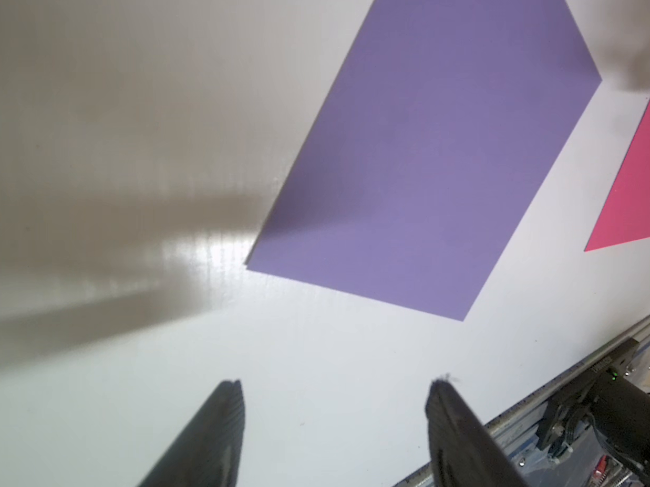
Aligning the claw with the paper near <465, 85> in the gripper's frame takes 5.1 cm right and 6.4 cm up.
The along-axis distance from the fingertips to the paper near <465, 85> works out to 8.0 cm.
